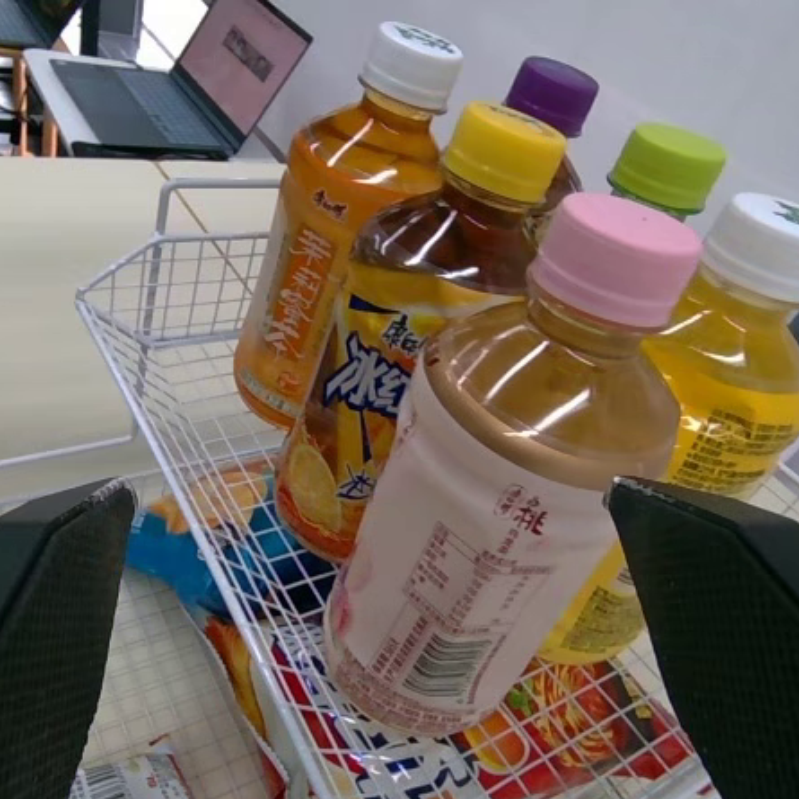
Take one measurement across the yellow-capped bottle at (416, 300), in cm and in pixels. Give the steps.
Real span ≈ 15.0 cm
Edge pixels: (277, 507), (537, 121)
Span in pixels = √((537 - 277)² + (507 - 121)²) = 465 px
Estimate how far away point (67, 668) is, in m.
0.076
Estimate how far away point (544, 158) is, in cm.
17.8
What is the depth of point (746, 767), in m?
0.072
